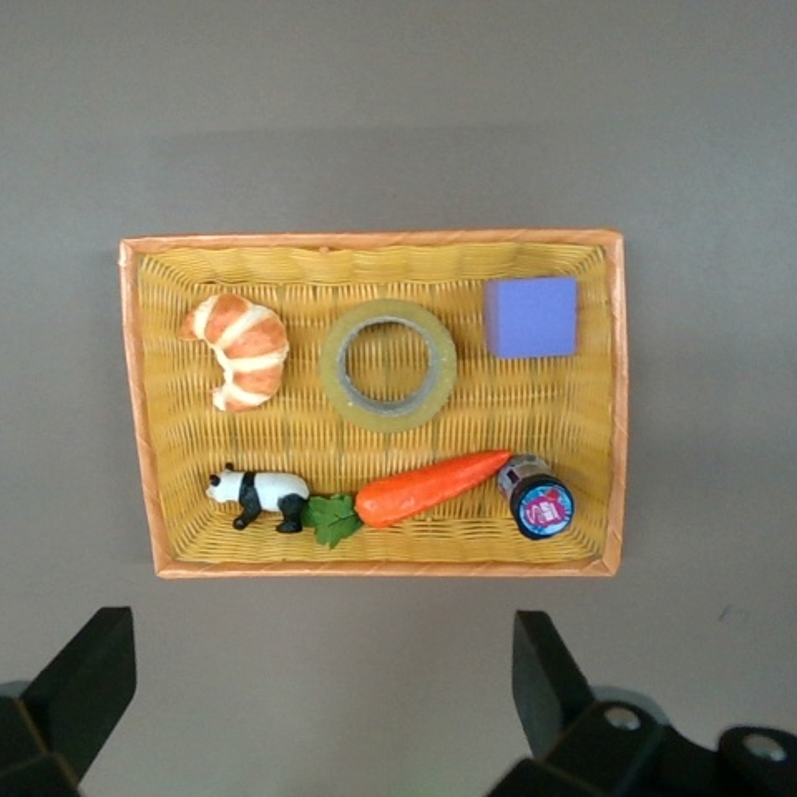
Test: the tape at (379,415) width greater than 6 cm? True or false?
true
Am I right that the basket at (555,407) is wider than 12 cm? True or false?
true
Can u tell how long the basket at (555,407) is
That's around 39.9 cm.
